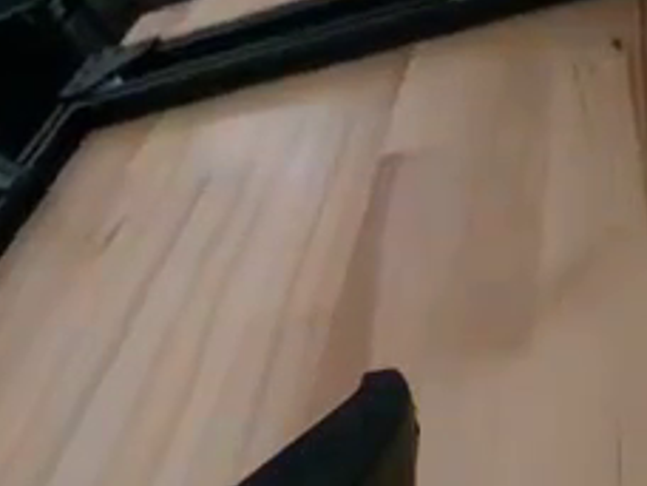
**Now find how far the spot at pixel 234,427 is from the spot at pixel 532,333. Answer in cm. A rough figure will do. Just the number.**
13

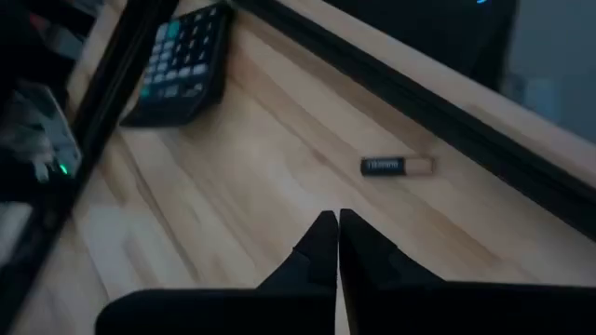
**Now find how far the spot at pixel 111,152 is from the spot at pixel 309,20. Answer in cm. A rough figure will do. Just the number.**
34

